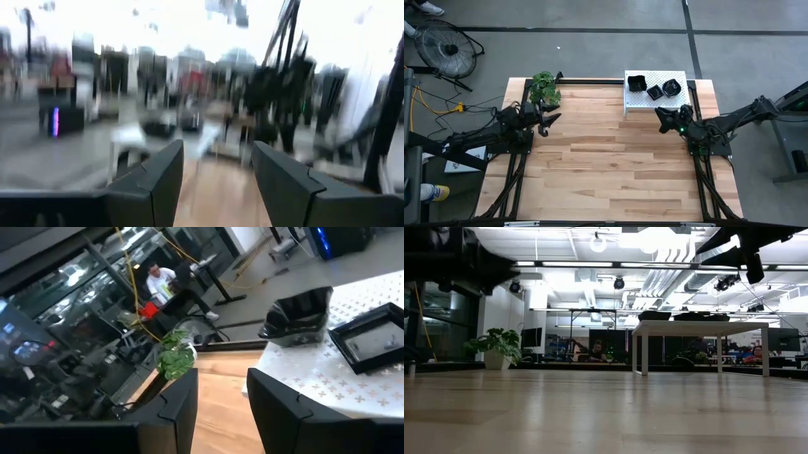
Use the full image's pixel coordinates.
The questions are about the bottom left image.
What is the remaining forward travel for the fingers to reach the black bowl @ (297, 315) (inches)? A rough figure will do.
Roughly 8 in
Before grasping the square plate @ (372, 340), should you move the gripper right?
Yes
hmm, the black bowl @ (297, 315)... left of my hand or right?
Right
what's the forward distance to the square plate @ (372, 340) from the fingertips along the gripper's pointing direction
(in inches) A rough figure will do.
Roughly 4 in
